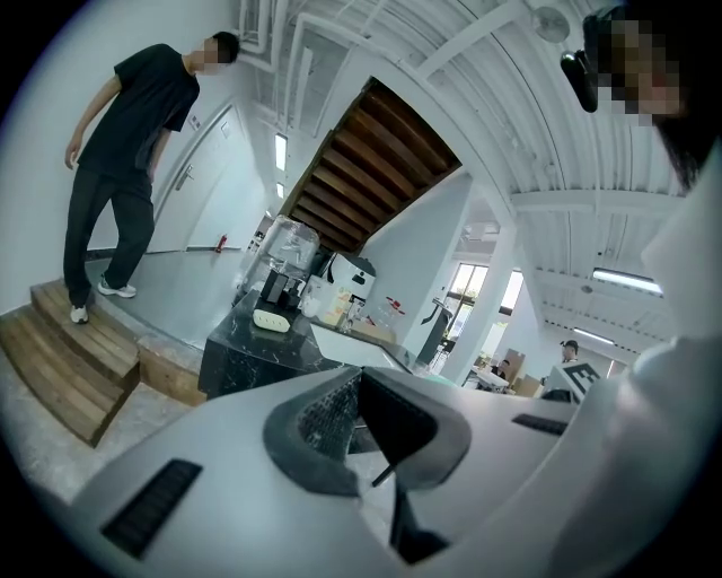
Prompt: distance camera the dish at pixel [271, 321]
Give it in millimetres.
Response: about 443 millimetres

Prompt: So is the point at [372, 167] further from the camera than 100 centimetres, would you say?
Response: yes

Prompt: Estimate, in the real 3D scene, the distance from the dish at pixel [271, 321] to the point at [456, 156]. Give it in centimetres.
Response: about 219.2 centimetres

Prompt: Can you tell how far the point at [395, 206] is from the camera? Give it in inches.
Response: about 82.6 inches

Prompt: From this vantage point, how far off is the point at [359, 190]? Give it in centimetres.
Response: about 203.4 centimetres

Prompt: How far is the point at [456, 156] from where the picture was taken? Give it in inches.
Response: about 55.8 inches

